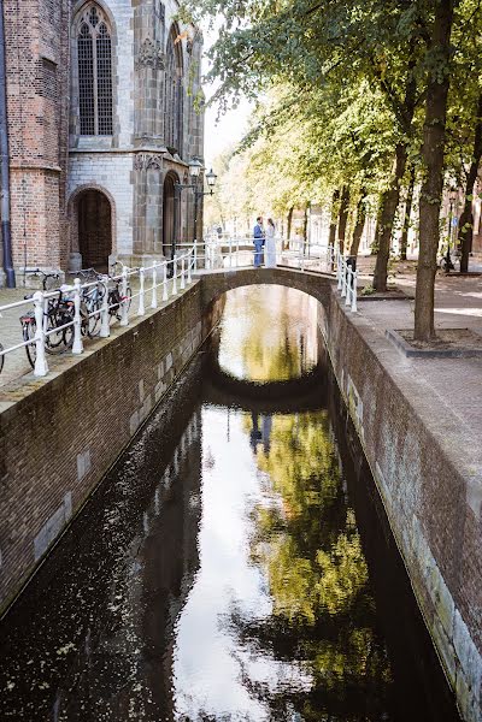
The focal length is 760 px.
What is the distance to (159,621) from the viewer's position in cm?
774

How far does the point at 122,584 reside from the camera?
843 centimetres

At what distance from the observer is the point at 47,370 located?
895 centimetres

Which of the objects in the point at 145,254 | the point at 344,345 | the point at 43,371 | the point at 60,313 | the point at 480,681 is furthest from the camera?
the point at 145,254

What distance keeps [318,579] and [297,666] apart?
1.86 m

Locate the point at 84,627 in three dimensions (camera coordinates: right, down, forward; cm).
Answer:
(-153, 262, 749)

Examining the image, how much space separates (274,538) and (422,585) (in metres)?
2.67

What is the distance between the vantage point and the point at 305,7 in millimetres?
10891

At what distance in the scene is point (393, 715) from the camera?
6.42 m

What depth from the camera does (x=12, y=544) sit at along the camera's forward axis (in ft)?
24.5

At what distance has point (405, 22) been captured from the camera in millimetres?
9930

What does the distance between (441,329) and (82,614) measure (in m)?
8.46

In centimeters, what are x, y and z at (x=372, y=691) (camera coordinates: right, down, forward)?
(116, 292, 674)

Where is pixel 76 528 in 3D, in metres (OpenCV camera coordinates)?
(-2.06, 2.11, 9.57)

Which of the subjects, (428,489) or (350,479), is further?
(350,479)

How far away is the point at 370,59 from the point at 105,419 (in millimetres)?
7373

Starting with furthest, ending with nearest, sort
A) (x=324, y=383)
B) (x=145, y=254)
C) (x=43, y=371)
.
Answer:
1. (x=145, y=254)
2. (x=324, y=383)
3. (x=43, y=371)

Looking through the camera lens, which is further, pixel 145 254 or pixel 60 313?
pixel 145 254

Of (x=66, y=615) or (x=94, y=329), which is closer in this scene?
(x=66, y=615)

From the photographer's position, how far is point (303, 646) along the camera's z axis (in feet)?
24.3

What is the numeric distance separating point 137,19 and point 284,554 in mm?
20032

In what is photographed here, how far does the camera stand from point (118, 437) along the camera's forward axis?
40.7ft

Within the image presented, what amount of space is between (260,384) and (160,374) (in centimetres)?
457
